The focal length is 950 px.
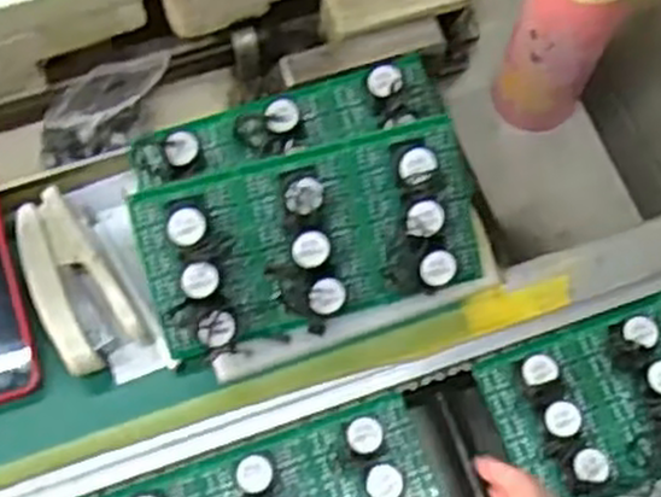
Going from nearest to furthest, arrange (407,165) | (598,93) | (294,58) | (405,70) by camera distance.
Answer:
(407,165) < (405,70) < (294,58) < (598,93)

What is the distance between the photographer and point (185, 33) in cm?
71.6

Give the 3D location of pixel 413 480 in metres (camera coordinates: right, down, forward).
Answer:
(0.050, 0.141, 0.579)

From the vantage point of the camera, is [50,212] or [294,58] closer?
[50,212]

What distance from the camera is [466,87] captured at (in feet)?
2.588

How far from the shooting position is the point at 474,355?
1.992 feet

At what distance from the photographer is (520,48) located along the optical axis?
697 mm

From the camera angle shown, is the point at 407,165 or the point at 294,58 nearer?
the point at 407,165

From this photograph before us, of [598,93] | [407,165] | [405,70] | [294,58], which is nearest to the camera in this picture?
[407,165]

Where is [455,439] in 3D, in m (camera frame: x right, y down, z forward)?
(0.086, 0.131, 0.653)

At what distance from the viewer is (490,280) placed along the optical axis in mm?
602

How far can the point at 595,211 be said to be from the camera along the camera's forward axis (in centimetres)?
74.5

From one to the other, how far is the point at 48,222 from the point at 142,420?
0.140 metres

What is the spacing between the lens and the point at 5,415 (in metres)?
0.578

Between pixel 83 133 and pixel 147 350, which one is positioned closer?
pixel 147 350

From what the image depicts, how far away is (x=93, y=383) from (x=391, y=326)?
0.189m

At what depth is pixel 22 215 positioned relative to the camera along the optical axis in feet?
1.957

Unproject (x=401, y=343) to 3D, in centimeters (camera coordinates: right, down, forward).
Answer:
(4.4, 6.0, 59.7)

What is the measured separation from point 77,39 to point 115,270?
0.206m

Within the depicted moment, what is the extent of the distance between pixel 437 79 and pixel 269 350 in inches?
12.37

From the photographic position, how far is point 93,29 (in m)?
0.695

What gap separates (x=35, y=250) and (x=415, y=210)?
0.239 meters

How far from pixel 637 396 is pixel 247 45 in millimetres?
393
